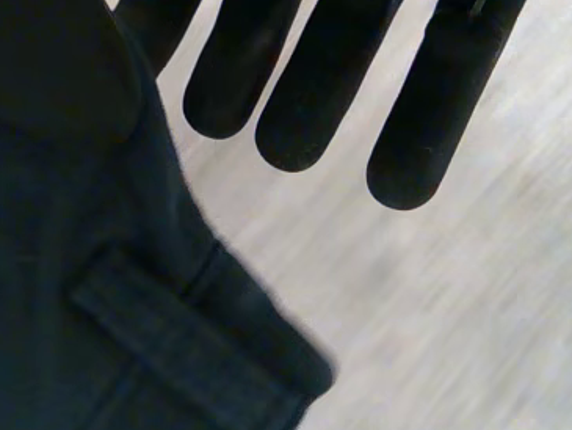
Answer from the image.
Prompt: How far off is pixel (x=218, y=170) from pixel (x=530, y=372), in centimetres? Number only.
Response: 29.5

Prompt: How far off is pixel (x=187, y=167) from pixel (x=361, y=366), in centimetres? Number only.
Response: 22.8

Prompt: How far off is pixel (x=328, y=313) from pixel (x=275, y=236), in centimetres? Number only.
Response: 7.8

Prompt: What is the depth value of pixel (x=361, y=366), in centimetres? Number only.
Response: 49.9

